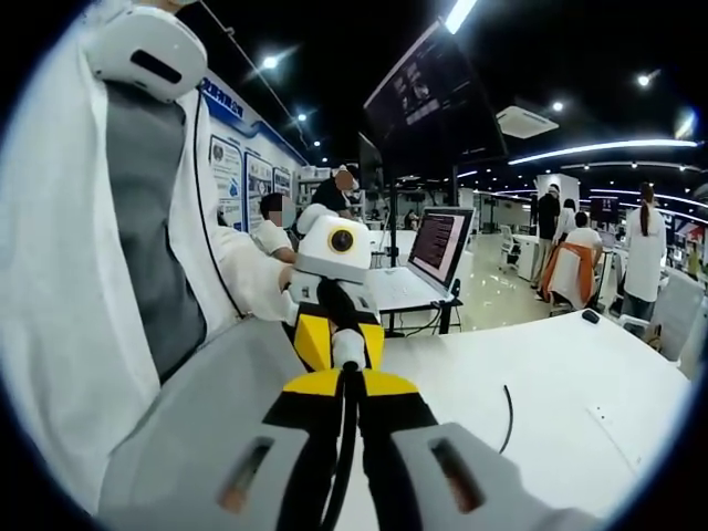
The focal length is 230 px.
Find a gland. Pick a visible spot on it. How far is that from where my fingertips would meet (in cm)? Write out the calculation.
Where the fingertips would meet: at (361, 371), depth ≈ 12.5 cm
Gland: at (345, 349), depth ≈ 14.4 cm
Ahead = object depth - fingertip depth = 14.4 - 12.5 = 1.9 cm
Right of the fingertips ≈ -1.0 cm
Down from the fingertips ≈ -0.7 cm
Distance = √(ahead² + right² + down²) = √(1.9² + (-1.0)² + (-0.7)²) = 2.3 cm
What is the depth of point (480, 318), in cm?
227.2
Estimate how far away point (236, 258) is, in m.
0.313
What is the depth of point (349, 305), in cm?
20.1
